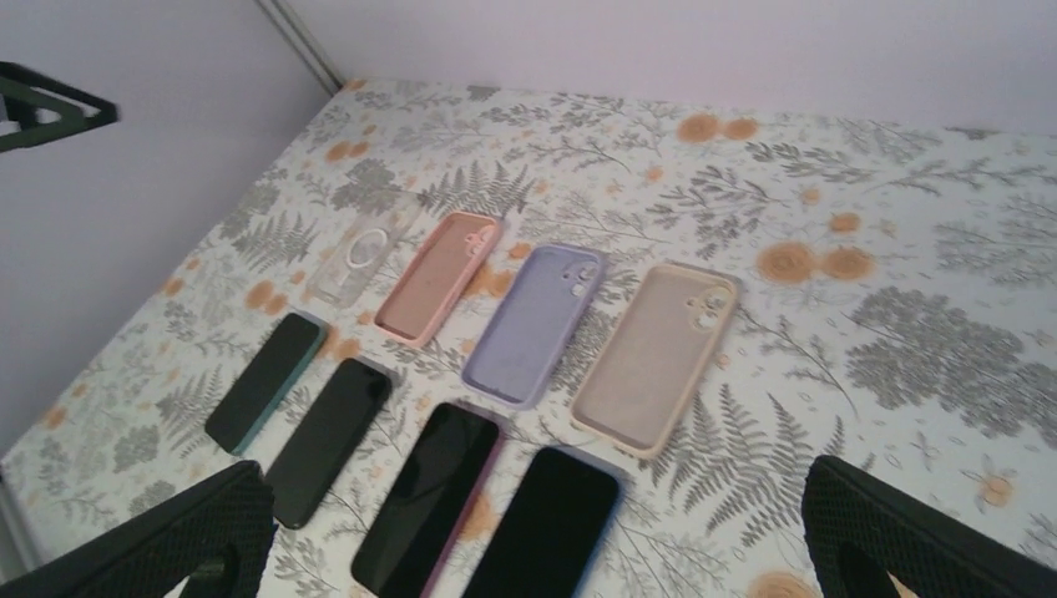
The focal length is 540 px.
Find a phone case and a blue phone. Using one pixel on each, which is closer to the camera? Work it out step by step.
Phone case: pixel (515, 355), depth ≈ 45.3 cm
Blue phone: pixel (247, 405), depth ≈ 53.1 cm
Depths: 45.3 < 53.1
Closer: phone case
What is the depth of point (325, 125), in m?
0.81
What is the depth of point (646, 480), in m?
0.36
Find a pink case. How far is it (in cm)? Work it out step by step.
Location: (453, 252)
Opposite edges: (395, 339), (479, 214)
Size in the image = √((479 − 395)² + (339 − 214)²) = 151 px
Physical size ≈ 15.6 cm
Depth = focal length × physical size / size in the image = 540 × 15.6 / 151 = 55.8 cm
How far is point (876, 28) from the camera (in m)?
0.39
